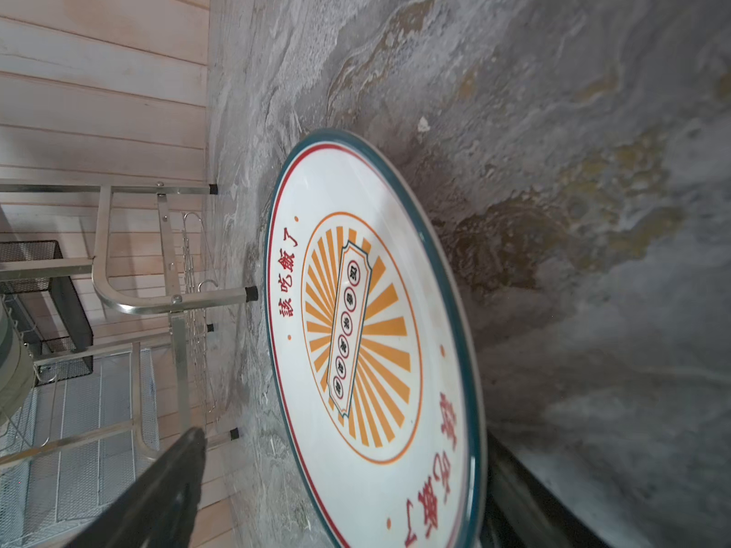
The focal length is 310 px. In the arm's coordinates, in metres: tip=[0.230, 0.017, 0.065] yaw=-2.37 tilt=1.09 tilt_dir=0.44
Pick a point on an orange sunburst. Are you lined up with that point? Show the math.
Orange sunburst: pixel (368, 332)
Spot straight below the gripper: (414, 408)
Gap right in the image ≈ -0.038 m
Gap up in the image ≈ 0.014 m
Image right, in the arm's axes = (cos(yaw), sin(yaw)) = (cos(-2.37), sin(-2.37)) = (-0.717, -0.697)
Image up, in the arm's axes = (-sin(yaw), cos(yaw)) = (0.697, -0.717)
Move = gap right * image right + gap up * image up = -0.038 * (-0.717, -0.697) + 0.014 * (0.697, -0.717) = (0.037, 0.016) m
Goal = tip + move = (0.230, 0.017) + (0.037, 0.016) = (0.267, 0.033) m
Distance to move = sqrt(0.037^2 + 0.016^2) = 0.040 m
Lined up (within 0.02 m)? 0.040 >= 0.02, so no
